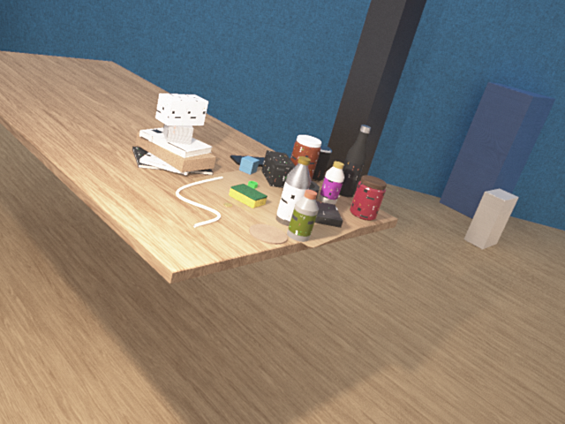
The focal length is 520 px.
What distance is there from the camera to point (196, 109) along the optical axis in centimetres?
151.4

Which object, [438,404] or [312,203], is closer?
[312,203]

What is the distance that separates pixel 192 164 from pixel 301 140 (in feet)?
1.167

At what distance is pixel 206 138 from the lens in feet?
6.174

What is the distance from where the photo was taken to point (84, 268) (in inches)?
85.24

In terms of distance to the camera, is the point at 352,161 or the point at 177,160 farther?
the point at 352,161

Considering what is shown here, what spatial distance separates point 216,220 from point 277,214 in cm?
17.7

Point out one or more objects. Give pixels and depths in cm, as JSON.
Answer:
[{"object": "coaster", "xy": [267, 234], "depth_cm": 127.7}, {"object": "bottle", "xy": [332, 184], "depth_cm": 156.3}, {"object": "book", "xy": [173, 147], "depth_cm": 147.8}]

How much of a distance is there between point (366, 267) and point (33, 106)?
72.37 inches

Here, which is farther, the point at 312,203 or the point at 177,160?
the point at 177,160

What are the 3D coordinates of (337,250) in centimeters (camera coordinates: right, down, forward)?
(31.2, 21.7, 295.1)

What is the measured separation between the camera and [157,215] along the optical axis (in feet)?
4.033

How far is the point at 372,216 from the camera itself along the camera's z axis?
5.042ft

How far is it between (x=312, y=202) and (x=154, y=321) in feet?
3.275

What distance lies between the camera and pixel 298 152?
1.624 metres

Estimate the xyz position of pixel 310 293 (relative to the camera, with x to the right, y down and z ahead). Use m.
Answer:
(0.131, 0.383, 2.446)

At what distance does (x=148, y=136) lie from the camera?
151.8 centimetres

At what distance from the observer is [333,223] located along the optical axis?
1433 millimetres
